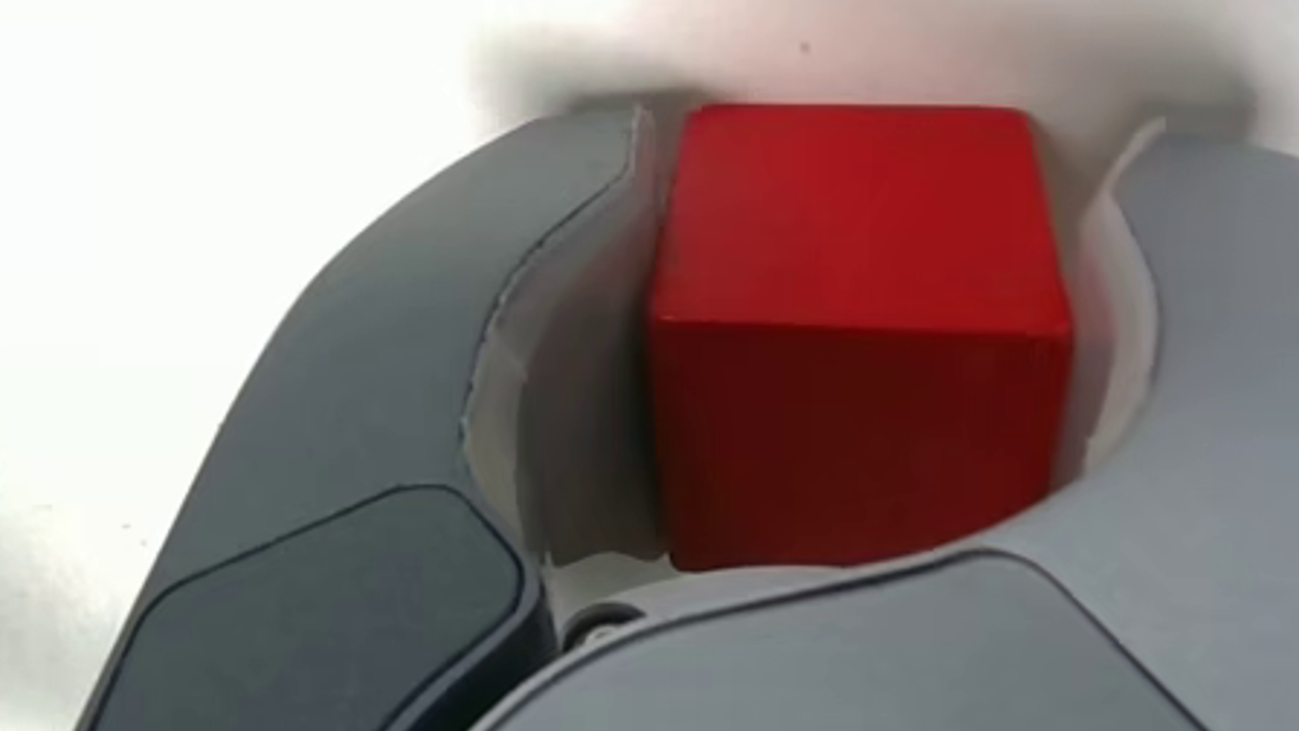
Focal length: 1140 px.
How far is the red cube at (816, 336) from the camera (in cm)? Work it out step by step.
True size ≈ 3.9 cm
Edges: (648, 336), (1071, 336)
Apparent size = 1071 - 648 = 423 px
Depth = focal length × true size / apparent size = 1140 × 3.9 / 423 = 10.5 cm
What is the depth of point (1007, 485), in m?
0.113
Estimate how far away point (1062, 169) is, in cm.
13.6
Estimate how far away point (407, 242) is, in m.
0.099
